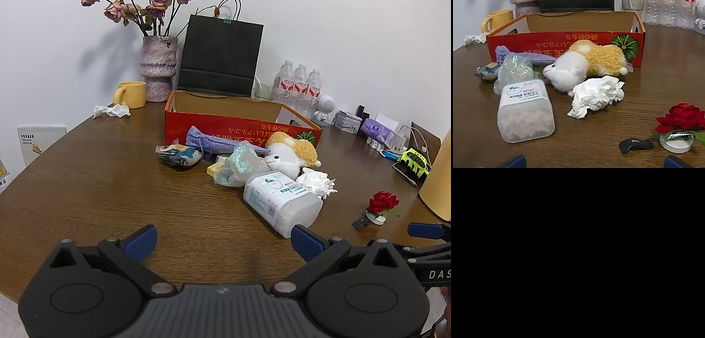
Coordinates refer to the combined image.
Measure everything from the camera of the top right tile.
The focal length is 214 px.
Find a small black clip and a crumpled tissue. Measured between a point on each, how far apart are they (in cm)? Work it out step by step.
Small black clip: at (635, 144), depth ≈ 23.1 cm
Crumpled tissue: at (595, 94), depth ≈ 28.8 cm
Difference across the image ≈ 7.3 cm
Depth difference = 28.8 - 23.1 = 5.7 cm
Distance = √(difference across the image² + depth difference²) = √(7.3² + 5.7²) = 9.3 cm
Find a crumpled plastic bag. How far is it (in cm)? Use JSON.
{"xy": [514, 71], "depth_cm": 28.6}
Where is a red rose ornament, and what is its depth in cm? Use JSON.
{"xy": [681, 123], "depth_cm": 20.6}
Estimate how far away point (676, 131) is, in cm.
22.2
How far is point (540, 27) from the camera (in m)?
0.603
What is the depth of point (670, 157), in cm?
12.9
